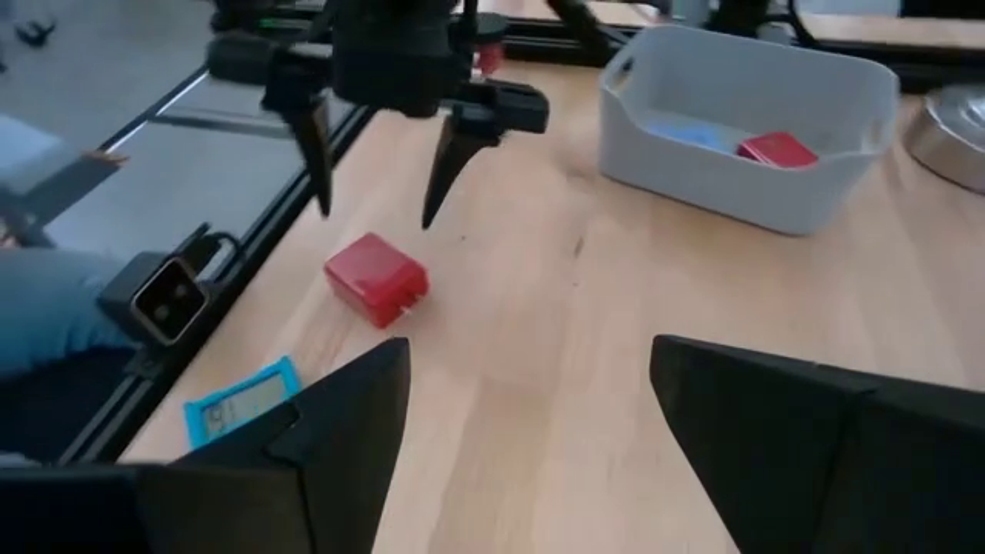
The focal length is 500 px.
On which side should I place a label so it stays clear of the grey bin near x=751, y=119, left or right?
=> left
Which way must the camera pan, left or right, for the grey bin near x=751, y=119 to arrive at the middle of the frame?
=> right
